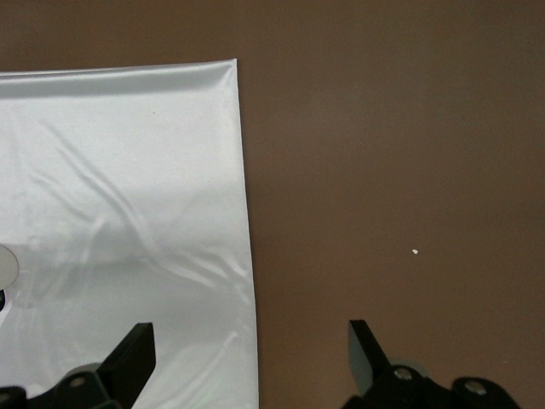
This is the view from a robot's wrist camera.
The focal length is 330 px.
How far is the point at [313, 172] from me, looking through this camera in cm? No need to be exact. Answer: 58
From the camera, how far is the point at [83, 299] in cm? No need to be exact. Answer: 62
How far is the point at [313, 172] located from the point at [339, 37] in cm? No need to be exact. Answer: 23
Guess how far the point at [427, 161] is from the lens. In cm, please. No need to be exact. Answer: 58
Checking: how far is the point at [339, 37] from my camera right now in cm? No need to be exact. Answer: 54
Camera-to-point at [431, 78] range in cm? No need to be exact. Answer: 55
